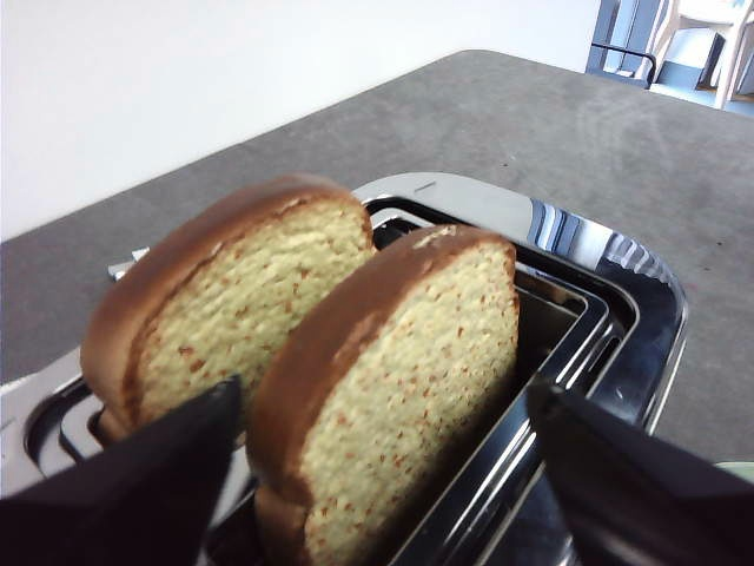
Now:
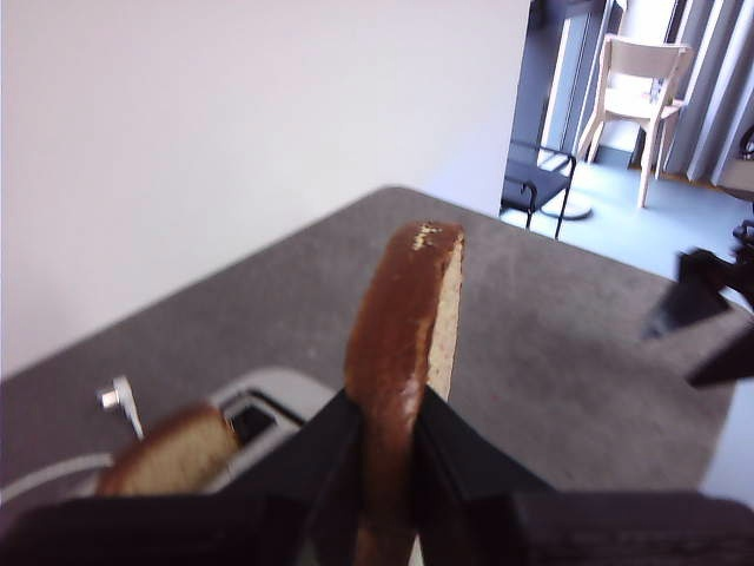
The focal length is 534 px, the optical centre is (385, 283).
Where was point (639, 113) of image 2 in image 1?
[719, 18]
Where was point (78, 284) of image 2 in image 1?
[79, 122]
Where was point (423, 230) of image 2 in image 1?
moved
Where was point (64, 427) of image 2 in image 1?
[62, 310]
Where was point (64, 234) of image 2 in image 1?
[55, 37]
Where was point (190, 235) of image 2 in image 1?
[229, 74]
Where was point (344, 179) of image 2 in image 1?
[419, 31]
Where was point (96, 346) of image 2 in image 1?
[108, 213]
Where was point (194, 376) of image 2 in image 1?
hidden
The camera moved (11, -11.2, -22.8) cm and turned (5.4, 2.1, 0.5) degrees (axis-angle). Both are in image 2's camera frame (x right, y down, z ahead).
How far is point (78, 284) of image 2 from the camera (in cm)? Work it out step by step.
Same point in image 1: (79, 122)
Lens distortion: small
Corrected for the turn = (79, 122) rotated by (-5.4, -2.1, -0.5) degrees = (59, 175)
Shift in y = 175 - 284 = -109 px
Pixels from centre = 175 - 283 = -108 px
Depth = (focal length · move down - pixels from centre · move ahead) / shift = (534 · (-11.2) - (-108) · (-22.8)) / (-109) = (-5980.8 - 2462.4) / (-109) = -8443.2 / (-109) = 77.5 cm
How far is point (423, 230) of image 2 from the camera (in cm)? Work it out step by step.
Same point in image 1: it moved, so can't triangulate
Estimated depth ≈ 12.9 cm
